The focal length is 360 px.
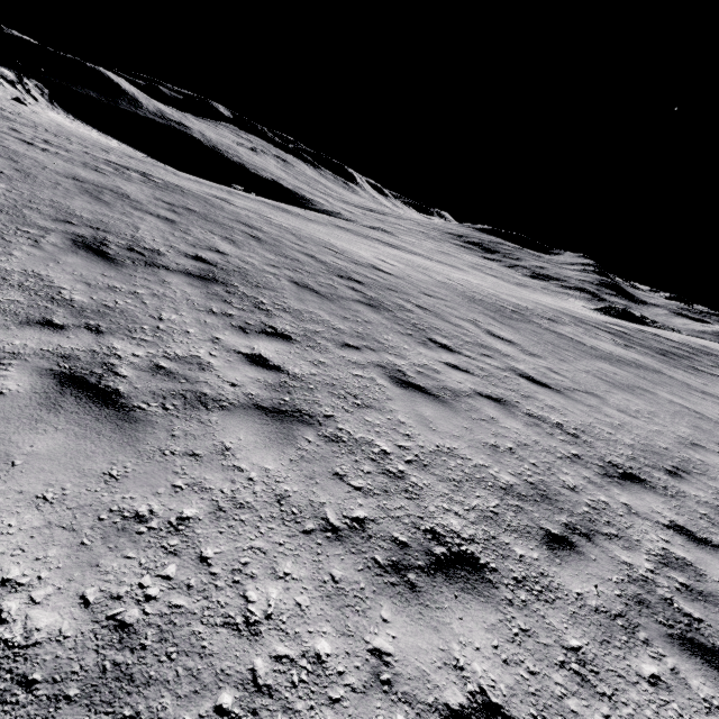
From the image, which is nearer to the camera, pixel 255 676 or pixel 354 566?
pixel 255 676

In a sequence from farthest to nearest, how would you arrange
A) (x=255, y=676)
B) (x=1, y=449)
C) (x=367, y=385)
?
(x=367, y=385)
(x=1, y=449)
(x=255, y=676)

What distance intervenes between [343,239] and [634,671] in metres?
20.5

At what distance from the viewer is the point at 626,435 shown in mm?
6965

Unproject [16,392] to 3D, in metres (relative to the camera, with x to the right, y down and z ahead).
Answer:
(-2.83, 0.27, 2.96)

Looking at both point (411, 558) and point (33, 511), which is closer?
point (33, 511)

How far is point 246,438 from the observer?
3396 mm

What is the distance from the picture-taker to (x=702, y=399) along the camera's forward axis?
13.2m

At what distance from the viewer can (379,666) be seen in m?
2.07

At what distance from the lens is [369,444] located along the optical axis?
3.96 m

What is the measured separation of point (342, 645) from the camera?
2100 mm

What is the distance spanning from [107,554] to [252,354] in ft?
10.1

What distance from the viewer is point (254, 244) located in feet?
34.7

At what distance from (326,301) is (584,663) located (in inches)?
278

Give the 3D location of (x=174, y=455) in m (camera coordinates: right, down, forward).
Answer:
(-1.51, 0.78, 2.93)

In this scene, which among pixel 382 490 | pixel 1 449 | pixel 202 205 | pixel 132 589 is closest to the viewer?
pixel 132 589

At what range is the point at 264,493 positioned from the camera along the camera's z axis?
2893mm

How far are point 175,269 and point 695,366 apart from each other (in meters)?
27.6

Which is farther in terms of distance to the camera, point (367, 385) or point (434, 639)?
point (367, 385)

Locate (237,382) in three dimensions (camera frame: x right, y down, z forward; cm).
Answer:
(-142, 27, 420)

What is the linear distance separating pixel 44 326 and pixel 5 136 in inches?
492

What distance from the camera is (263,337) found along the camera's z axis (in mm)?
5539

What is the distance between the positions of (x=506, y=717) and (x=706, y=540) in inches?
164
